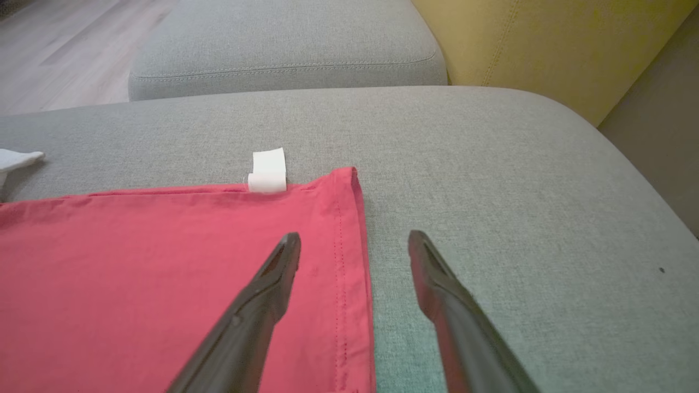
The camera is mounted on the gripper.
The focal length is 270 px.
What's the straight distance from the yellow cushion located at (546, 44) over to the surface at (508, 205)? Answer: 0.335m.
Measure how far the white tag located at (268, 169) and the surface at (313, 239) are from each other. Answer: 0.076m.
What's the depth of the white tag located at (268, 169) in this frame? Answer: 0.208m.
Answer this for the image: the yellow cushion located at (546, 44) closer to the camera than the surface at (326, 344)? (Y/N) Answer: N.
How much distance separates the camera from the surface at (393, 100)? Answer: 0.292m.
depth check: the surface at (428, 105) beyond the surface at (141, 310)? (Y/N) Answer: Y.
